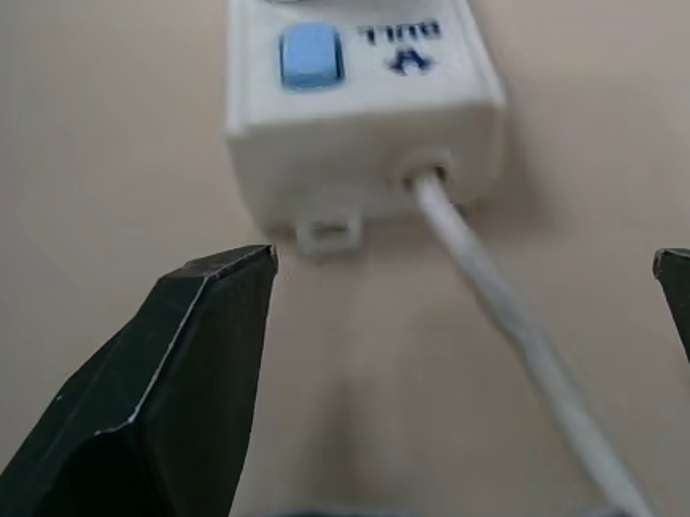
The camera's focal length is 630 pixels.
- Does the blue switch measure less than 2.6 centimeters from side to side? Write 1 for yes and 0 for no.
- 1
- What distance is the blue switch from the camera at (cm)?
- 13.1 centimeters
